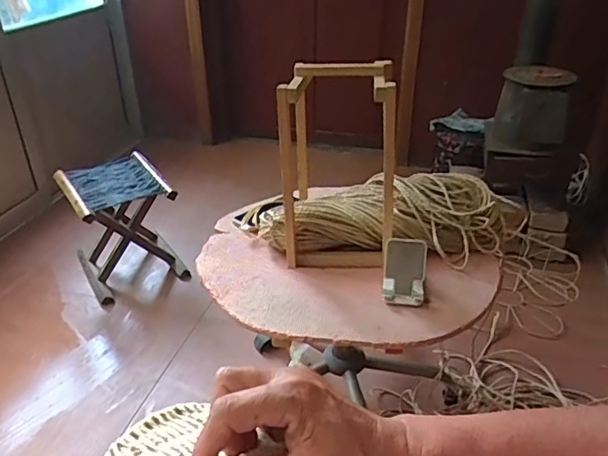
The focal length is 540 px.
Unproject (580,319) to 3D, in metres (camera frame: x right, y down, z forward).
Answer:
(0.714, 0.236, 1.390)

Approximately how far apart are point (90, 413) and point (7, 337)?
1.302 ft

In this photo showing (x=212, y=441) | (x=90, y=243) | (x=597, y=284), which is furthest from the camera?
(x=90, y=243)

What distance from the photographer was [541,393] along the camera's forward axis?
1.20 meters

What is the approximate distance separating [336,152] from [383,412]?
4.593ft

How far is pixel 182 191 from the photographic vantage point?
2323 mm

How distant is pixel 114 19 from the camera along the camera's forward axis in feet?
6.68

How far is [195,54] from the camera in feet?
6.60

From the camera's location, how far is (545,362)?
1.31 meters

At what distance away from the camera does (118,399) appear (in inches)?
47.44

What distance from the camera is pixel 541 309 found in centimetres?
142.8

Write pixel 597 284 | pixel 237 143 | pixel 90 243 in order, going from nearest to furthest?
pixel 597 284 < pixel 90 243 < pixel 237 143

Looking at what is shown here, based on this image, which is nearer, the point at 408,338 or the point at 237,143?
the point at 408,338

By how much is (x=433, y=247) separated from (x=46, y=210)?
1393 mm

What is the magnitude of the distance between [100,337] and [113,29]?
1240 millimetres

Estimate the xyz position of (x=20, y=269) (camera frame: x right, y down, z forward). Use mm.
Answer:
(-844, 123, 1602)

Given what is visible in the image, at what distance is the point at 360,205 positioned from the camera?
993 millimetres

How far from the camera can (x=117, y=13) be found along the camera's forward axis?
6.864ft

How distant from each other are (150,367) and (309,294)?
60.3 centimetres

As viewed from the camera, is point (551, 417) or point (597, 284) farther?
point (597, 284)

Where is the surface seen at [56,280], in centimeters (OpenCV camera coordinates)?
(-72.4, 15.4, 157.3)

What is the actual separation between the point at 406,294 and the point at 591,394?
63.9cm

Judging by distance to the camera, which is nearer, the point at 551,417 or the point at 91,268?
the point at 551,417
